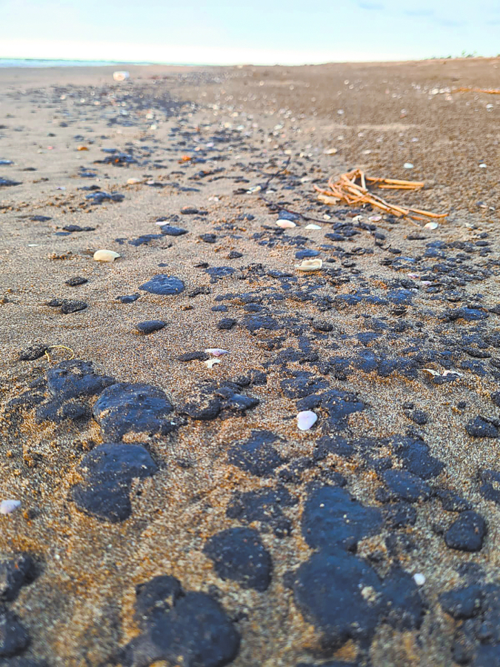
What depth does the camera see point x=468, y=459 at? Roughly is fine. 0.47 metres
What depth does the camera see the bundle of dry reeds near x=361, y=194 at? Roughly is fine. 1.05 metres
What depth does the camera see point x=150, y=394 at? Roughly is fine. 0.52 metres
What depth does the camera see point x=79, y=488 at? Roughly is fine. 0.45 metres
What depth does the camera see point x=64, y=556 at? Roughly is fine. 0.41 metres
